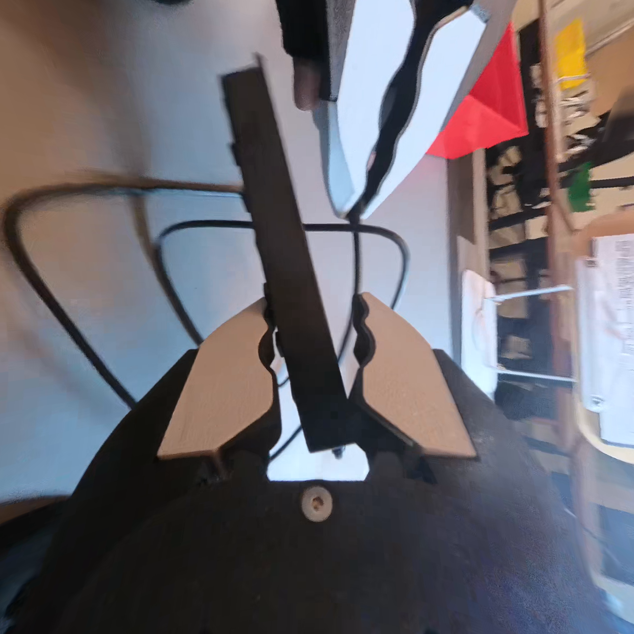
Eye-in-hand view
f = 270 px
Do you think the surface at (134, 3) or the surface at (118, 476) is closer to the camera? Going with the surface at (118, 476).
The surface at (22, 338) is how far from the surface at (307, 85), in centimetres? Estimated: 17.5 centimetres.
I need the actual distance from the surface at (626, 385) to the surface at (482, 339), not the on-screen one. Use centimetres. The distance is about 18.8 centimetres.
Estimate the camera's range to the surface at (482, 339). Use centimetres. Approximately 50.9 centimetres.
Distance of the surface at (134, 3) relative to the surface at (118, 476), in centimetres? Approximately 25.9 centimetres.
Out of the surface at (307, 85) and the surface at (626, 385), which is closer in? The surface at (307, 85) is closest.
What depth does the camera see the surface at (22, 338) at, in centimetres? The depth is 12.5 centimetres.
